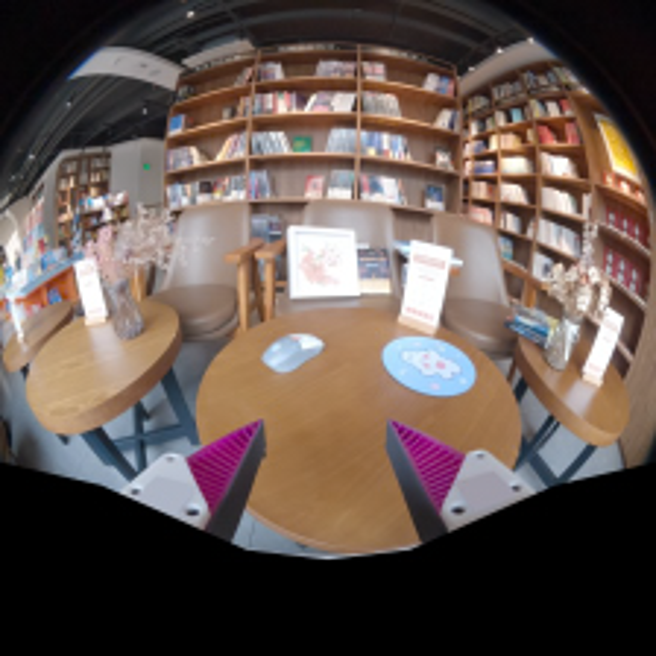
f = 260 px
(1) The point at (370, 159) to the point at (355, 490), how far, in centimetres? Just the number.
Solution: 208.0
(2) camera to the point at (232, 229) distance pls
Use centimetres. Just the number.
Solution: 113.4
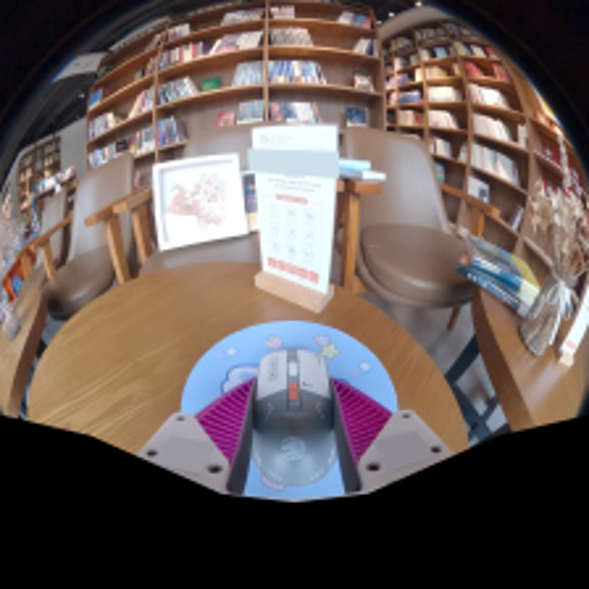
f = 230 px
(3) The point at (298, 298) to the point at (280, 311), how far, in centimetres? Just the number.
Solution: 3.0
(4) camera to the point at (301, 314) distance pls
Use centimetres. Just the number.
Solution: 28.2
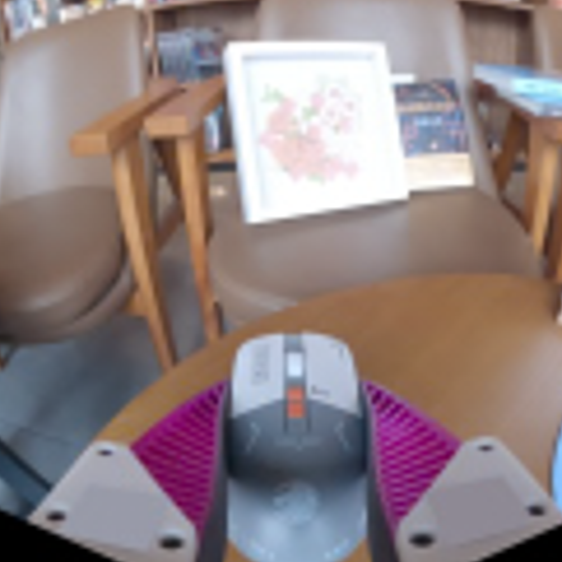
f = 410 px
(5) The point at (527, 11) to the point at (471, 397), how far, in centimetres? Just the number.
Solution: 206.0
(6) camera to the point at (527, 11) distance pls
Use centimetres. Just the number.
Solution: 137.6
